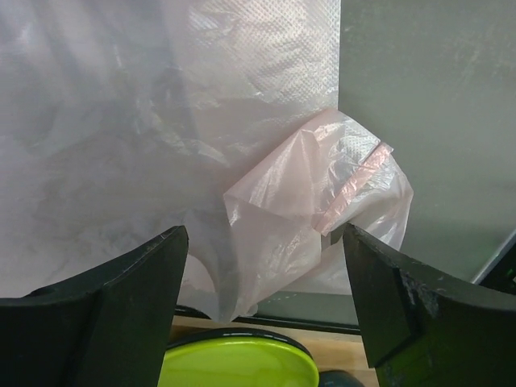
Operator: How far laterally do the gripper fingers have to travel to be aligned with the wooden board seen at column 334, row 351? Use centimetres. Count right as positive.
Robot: 6.1
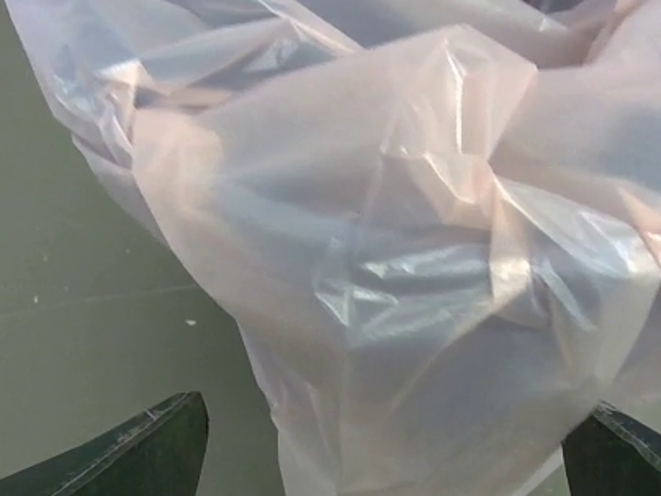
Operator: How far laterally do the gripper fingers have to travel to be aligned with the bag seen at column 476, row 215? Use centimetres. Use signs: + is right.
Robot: 1.6
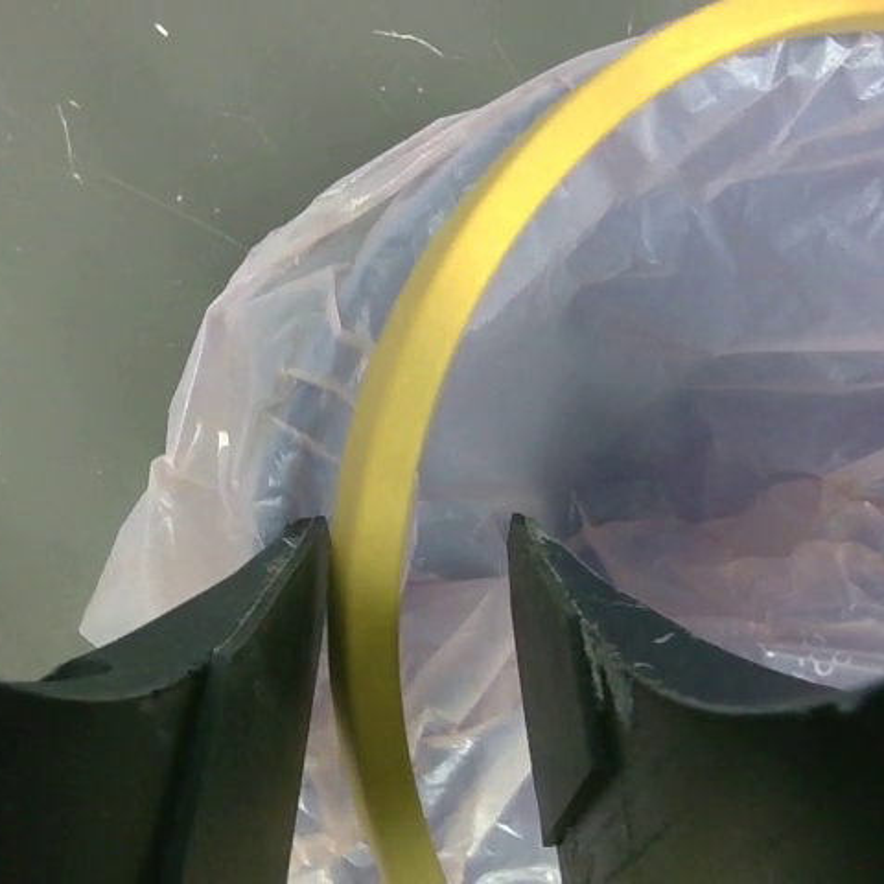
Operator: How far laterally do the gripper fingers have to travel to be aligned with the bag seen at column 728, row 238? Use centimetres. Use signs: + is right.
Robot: 8.6
